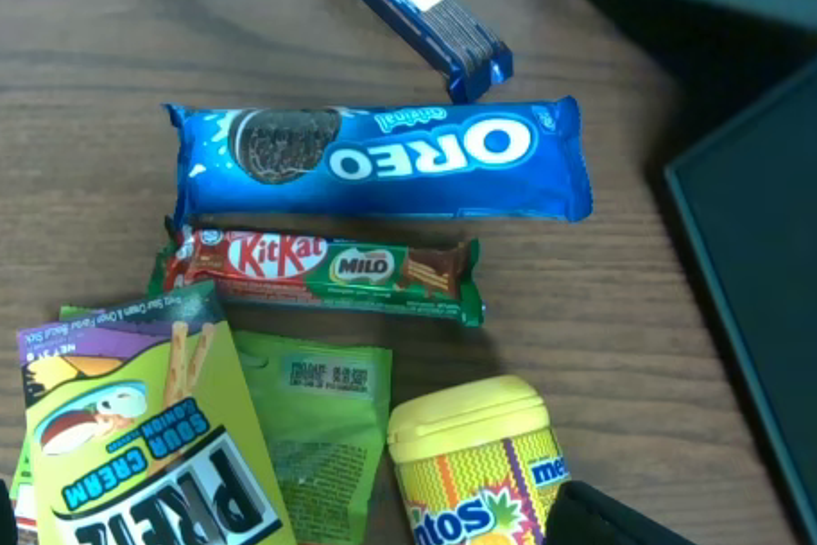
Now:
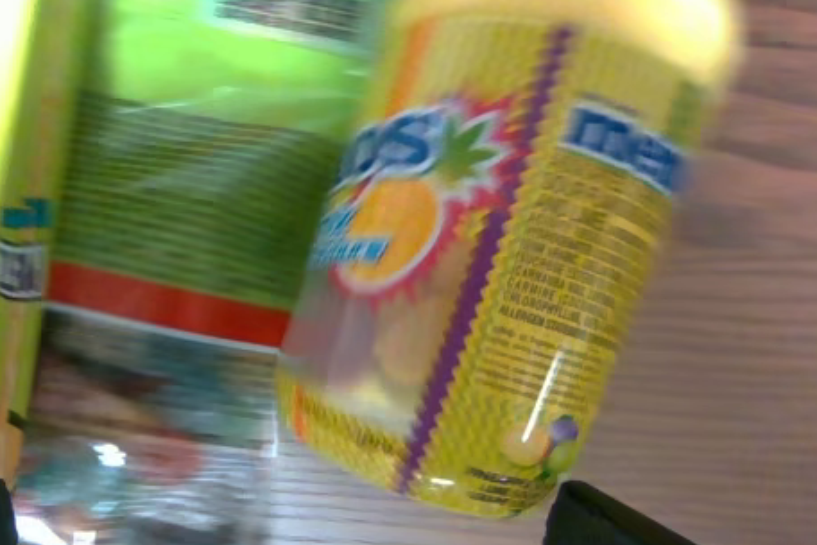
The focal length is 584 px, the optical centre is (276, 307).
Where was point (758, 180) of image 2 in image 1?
[603, 439]
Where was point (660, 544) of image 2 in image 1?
on the gripper
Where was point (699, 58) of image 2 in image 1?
[527, 406]
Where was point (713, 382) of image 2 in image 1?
out of view
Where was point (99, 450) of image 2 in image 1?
out of view
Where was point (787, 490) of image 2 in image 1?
out of view
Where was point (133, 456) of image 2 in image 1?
out of view
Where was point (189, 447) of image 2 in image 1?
out of view
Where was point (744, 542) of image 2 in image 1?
out of view
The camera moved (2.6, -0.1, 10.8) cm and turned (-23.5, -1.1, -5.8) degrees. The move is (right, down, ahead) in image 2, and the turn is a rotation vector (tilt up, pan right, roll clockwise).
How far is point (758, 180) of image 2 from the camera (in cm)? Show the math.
Match in image 1: (603, 439)
Lens distortion: small
Without the rotation = (603, 439) rotated by (23.5, 1.1, 5.8) degrees = (609, 230)
Disparity in x = 609 − 758 = -149 px
Pixels from centre = 609 − 276 = 333 px
Depth = (focal length × move right − pixels from centre × move ahead) / disparity = (584 × 2.6 − 333 × 10.8) / (-149) = (1518.4 − 3596.4) / (-149) = -2078 / (-149) = 13.9 cm
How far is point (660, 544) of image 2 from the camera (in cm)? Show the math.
Match in image 1: it moves with the camera, so can't triangulate
Depth ≈ 7.1 cm
